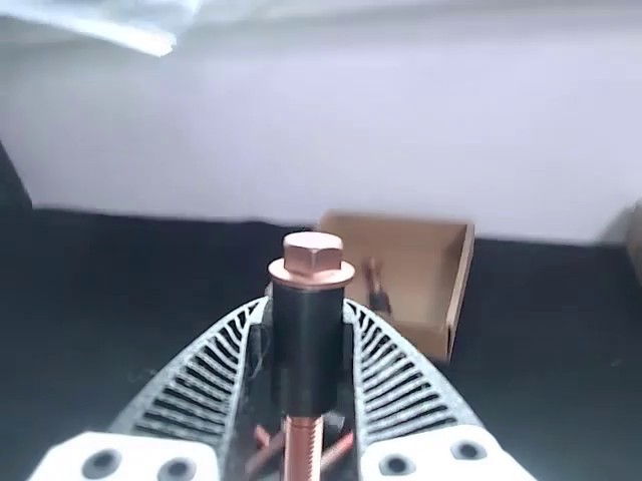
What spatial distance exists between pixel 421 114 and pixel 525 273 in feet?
0.589

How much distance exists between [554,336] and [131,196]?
0.556m

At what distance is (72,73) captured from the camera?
561 millimetres

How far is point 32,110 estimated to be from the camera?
2.030 feet

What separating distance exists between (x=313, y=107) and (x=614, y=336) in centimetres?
34.2

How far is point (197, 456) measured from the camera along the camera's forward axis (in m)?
0.073

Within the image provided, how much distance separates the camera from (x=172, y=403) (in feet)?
0.281

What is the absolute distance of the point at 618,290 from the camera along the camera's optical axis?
387mm

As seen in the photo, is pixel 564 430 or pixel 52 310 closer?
pixel 564 430

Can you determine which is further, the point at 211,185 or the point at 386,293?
the point at 211,185

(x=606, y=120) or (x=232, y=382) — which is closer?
(x=232, y=382)

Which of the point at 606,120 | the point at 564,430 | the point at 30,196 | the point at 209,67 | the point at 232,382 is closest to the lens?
the point at 232,382

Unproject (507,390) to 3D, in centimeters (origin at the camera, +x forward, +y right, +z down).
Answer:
(32.1, 12.4, 10.6)

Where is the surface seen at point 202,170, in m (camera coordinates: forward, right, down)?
(0.573, -0.164, -0.089)

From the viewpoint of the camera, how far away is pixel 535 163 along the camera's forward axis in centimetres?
43.0

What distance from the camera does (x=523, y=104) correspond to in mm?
405

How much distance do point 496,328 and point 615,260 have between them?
14.8cm

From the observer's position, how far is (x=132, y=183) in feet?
2.060

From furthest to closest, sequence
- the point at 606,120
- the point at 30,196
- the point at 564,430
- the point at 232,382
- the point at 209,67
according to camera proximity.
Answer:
the point at 30,196, the point at 209,67, the point at 606,120, the point at 564,430, the point at 232,382

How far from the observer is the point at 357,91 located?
450mm

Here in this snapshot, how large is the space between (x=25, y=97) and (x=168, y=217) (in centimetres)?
24.9

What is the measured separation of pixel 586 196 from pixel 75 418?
48.1 centimetres

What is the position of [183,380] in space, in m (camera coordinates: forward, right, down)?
(0.092, -0.030, 0.028)
